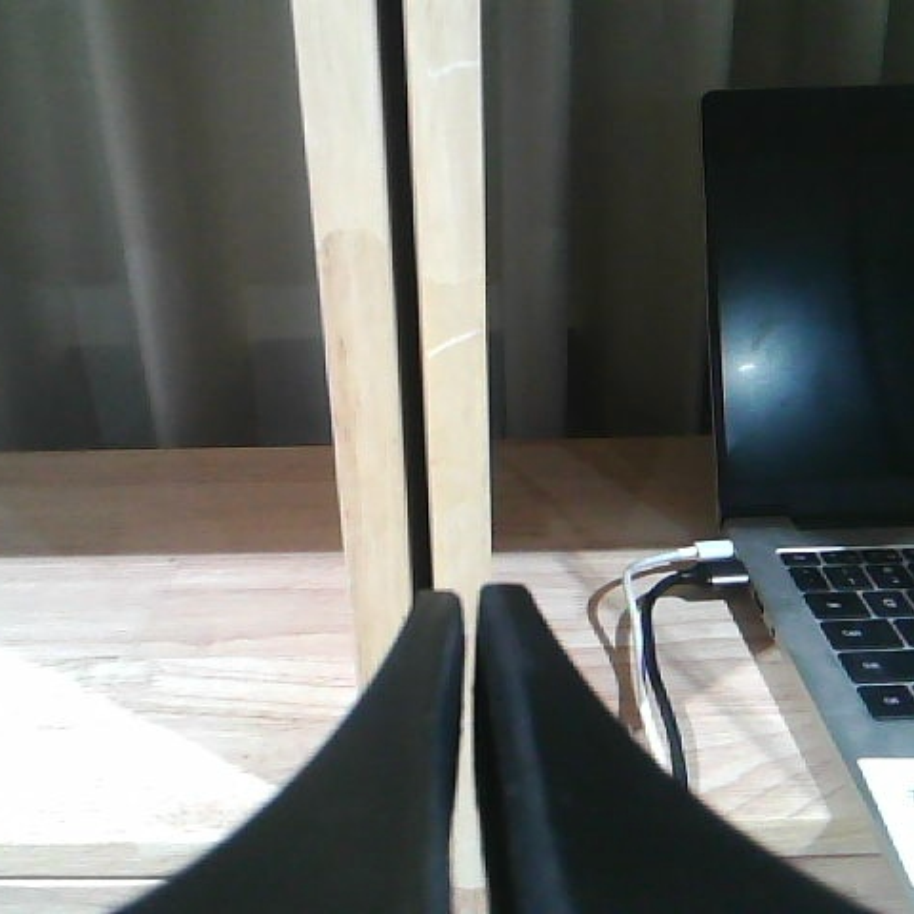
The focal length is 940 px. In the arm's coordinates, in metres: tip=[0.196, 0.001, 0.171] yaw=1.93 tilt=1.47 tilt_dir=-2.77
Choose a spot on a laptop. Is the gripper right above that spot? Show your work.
Laptop: at (903, 233)
Spot straight below the gripper: below the picture
Offset right in the picture ≈ 0.215 m
Offset up in the picture ≈ 0.360 m
Picture right, in the arm's axes = (cos(yaw), sin(yaw)) = (cos(1.93), sin(1.93)) = (-0.352, 0.936)
Picture up, in the arm's axes = (-sin(yaw), cos(yaw)) = (-0.936, -0.352)
Move = offset right × picture right + offset up × picture up = 0.215 × (-0.352, 0.936) + 0.360 × (-0.936, -0.352) = (-0.413, 0.075) m
Target = tip + move = (0.196, 0.001) + (-0.413, 0.075) = (-0.217, 0.076) m
Length of the move = √((-0.413)² + 0.075²) = 0.420 m
Lined up (within 0.02 m)? 0.420 ≥ 0.02, so no
